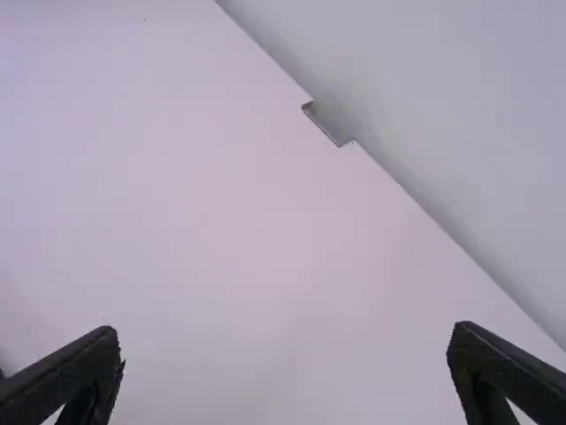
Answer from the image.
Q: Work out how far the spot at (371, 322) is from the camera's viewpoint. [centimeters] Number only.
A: 28.0
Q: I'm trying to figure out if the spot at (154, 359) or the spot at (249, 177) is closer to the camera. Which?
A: spot at (154, 359)
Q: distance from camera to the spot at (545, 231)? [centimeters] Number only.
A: 33.7
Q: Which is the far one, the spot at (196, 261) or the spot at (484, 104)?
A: spot at (484, 104)
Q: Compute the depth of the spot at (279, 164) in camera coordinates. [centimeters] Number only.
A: 32.9
